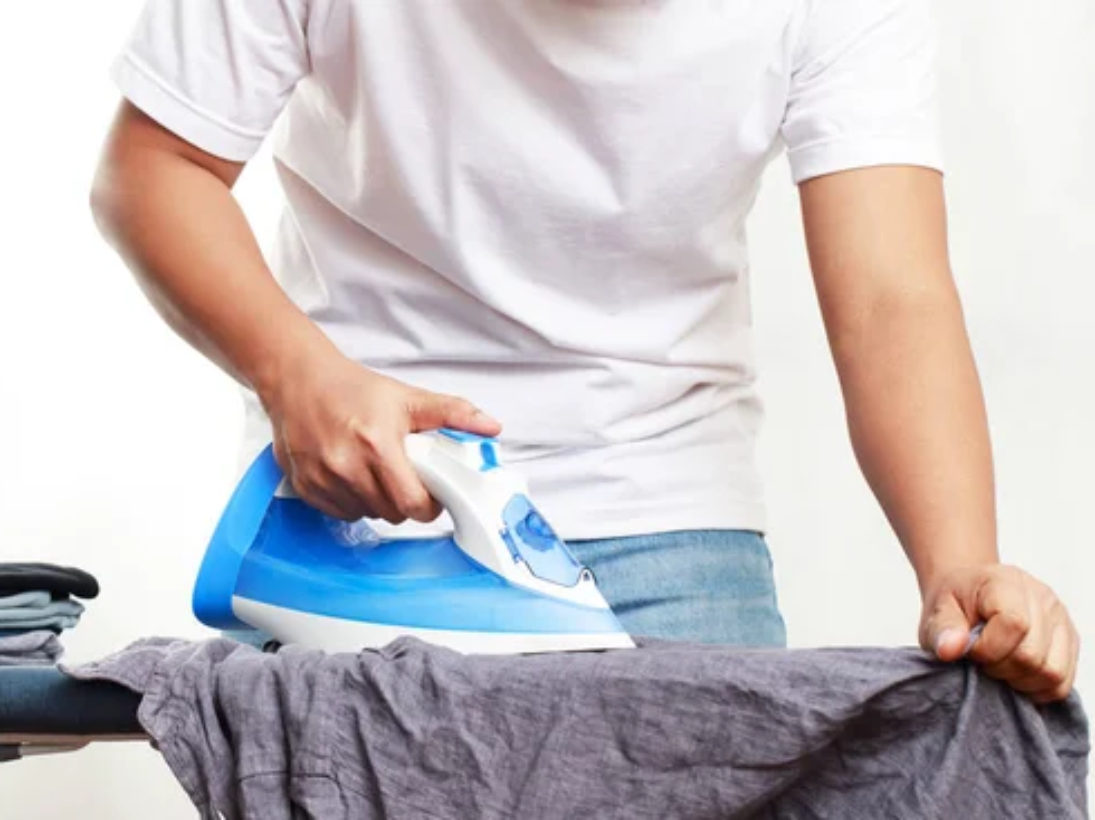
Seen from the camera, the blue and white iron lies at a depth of 1.80m.
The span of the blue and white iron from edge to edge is 0.13m.
